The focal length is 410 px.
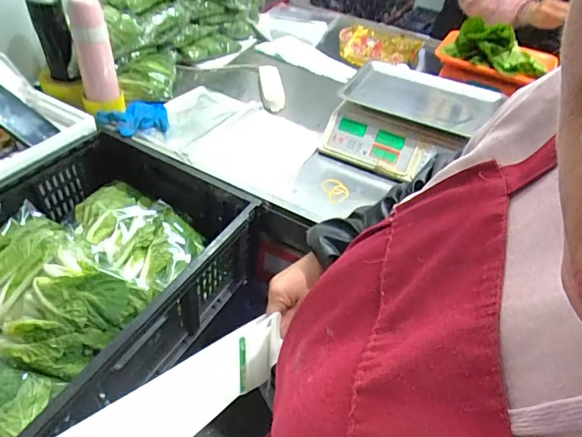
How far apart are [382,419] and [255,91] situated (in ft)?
3.78

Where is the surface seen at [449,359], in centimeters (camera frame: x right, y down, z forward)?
(7.7, 6.9, 20.0)

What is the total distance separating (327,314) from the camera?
1.019 ft

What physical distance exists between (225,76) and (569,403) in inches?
44.58

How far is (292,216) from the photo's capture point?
0.73 m

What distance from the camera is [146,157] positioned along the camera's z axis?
817 millimetres

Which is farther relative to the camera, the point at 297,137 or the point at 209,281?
the point at 297,137

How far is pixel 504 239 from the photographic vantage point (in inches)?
9.03

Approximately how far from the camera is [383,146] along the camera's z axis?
852mm

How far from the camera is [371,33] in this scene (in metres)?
1.41

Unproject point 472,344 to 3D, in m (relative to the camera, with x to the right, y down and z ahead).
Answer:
(0.086, 0.060, 0.195)

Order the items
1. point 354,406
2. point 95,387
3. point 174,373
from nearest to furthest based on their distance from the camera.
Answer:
point 354,406 < point 174,373 < point 95,387

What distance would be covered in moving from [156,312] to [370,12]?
1732mm

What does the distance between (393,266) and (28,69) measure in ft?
3.20

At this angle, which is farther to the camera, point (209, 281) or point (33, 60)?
point (33, 60)

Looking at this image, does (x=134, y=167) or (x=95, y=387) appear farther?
(x=134, y=167)

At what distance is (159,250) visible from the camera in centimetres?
72.3

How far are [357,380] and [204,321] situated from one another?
0.56 metres

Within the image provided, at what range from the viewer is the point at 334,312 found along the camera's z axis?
12.05 inches

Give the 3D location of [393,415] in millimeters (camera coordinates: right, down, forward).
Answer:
(52, 99, 206)

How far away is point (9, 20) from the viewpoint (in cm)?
88.9

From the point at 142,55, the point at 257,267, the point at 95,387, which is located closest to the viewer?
the point at 95,387

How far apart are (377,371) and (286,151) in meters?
0.78
